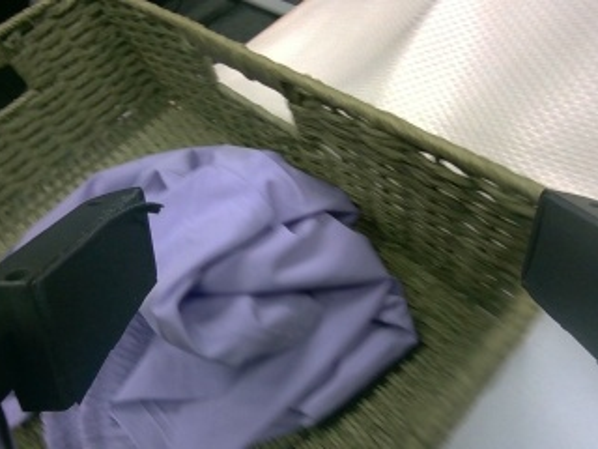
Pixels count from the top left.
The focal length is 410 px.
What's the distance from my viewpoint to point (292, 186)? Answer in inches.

Looks like 8 in.

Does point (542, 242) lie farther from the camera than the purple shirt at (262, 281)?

no

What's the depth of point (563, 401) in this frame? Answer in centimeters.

Somewhere near 20 cm.

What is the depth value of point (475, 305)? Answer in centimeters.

Looks like 23 cm.

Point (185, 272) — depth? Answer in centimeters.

Somewhere near 17 cm.

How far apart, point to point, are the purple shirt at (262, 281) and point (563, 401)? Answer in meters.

Close to 0.16 m.

